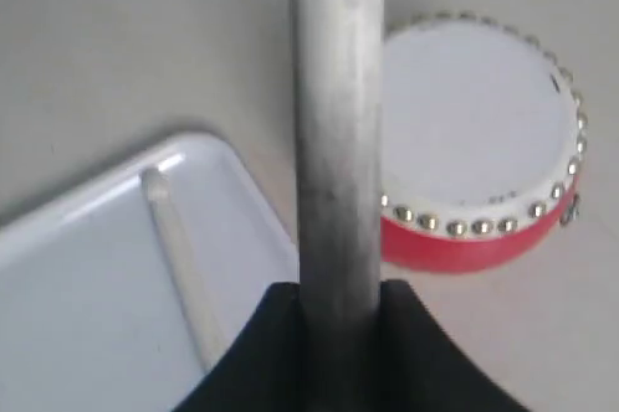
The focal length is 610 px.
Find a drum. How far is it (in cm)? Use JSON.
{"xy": [486, 120], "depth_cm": 26.9}
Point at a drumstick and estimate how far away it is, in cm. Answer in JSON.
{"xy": [197, 305], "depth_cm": 35.1}
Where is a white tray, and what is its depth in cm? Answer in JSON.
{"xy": [64, 331], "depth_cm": 34.7}
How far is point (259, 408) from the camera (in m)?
0.075
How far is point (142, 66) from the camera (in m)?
0.411
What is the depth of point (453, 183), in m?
0.259
